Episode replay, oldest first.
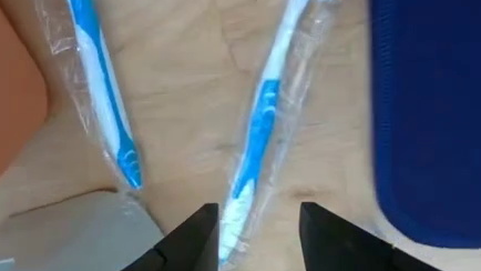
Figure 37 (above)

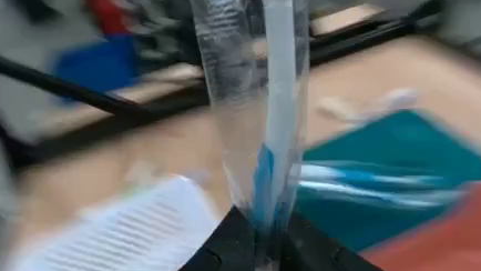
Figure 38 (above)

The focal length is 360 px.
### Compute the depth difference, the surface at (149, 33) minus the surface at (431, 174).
178.7 centimetres

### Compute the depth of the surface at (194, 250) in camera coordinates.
38.7 centimetres

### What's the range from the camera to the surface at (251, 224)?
8.8 centimetres

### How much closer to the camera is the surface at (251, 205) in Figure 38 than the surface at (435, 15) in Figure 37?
3.2 centimetres

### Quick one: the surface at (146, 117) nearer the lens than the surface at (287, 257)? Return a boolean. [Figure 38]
false

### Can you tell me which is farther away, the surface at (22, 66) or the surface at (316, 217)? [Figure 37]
the surface at (22, 66)

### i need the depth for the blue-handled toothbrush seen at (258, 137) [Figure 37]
16.4 centimetres

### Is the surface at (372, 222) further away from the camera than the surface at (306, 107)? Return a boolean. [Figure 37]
true

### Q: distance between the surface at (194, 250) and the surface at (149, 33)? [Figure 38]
198.8 centimetres

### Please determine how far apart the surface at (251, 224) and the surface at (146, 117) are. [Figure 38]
55.0 centimetres

